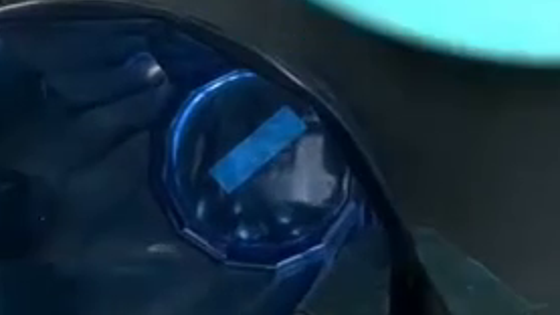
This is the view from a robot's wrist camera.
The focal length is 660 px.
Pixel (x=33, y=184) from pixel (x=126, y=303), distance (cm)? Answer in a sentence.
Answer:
Measured point to point, pixel (x=33, y=184) and pixel (x=126, y=303) are 2.7 cm apart.
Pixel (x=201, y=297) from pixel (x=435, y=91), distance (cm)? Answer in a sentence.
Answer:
Measured point to point, pixel (x=201, y=297) and pixel (x=435, y=91) are 10.4 cm apart.
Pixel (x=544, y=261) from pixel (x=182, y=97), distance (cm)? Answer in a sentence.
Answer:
Measured point to point, pixel (x=544, y=261) and pixel (x=182, y=97) are 12.3 cm apart.
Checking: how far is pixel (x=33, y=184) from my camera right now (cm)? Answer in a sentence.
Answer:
The depth of pixel (x=33, y=184) is 12.2 cm.
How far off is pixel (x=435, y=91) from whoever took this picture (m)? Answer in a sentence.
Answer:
In camera coordinates, pixel (x=435, y=91) has a depth of 0.192 m.
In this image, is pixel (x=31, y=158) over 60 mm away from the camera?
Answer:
yes
